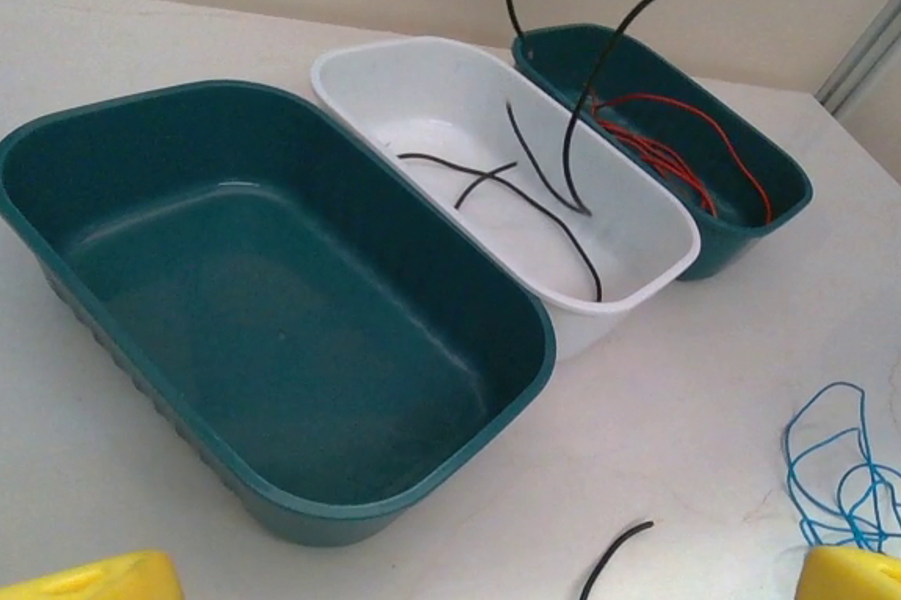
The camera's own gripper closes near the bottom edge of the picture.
Compute the lateral displacement of the larger dark teal plastic tub at x=259, y=290 from the center of the fingertips. I need it in inches. Format: JSON Use signs: + is right.
Answer: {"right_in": -4.7}
What's the along-axis gap between the gripper tips and the larger dark teal plastic tub at x=259, y=290, in inches? Format: JSON
Answer: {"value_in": 9.5}
